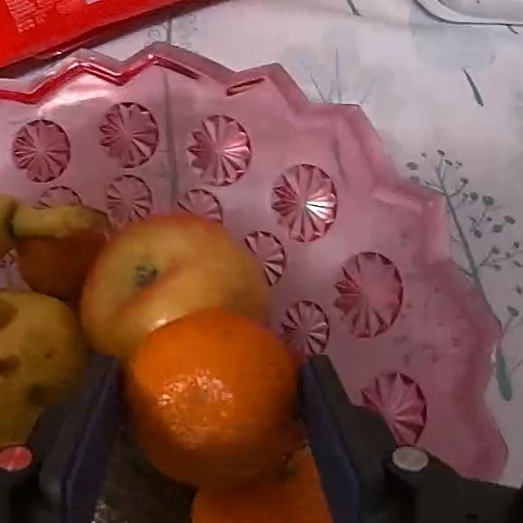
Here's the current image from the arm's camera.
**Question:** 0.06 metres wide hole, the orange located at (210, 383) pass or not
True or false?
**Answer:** True.

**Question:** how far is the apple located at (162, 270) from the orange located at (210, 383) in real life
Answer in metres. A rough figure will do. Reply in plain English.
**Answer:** Taking depth into account, the orange located at (210, 383) and the apple located at (162, 270) are 0.05 metres apart.

